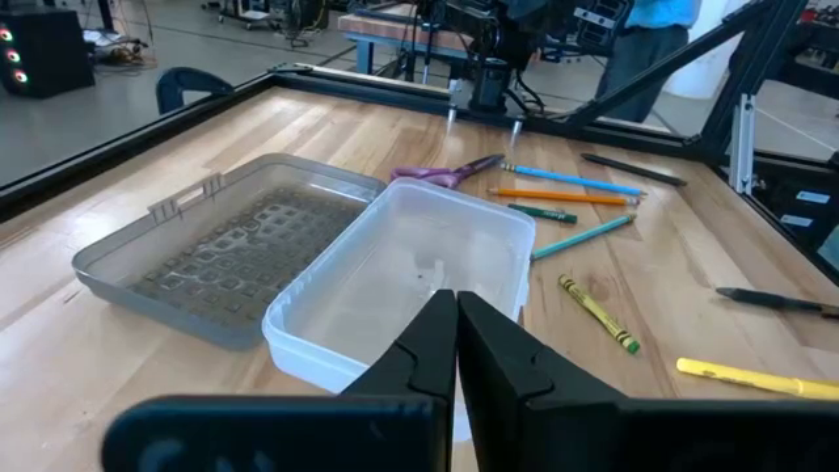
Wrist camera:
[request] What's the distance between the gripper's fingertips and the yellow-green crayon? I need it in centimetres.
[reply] About 24.2 centimeters.
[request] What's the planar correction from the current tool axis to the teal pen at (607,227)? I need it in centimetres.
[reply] Right by 17.9 centimeters; down by 8.1 centimeters.
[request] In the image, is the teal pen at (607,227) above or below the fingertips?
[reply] Above.
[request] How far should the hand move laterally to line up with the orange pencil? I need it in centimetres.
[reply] Right by 8.5 centimeters.
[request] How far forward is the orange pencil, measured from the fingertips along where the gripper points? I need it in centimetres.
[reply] About 37.5 centimeters.
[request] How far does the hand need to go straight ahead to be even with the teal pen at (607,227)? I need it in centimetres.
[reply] About 31.9 centimeters.
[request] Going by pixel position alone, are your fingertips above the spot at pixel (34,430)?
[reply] Yes.
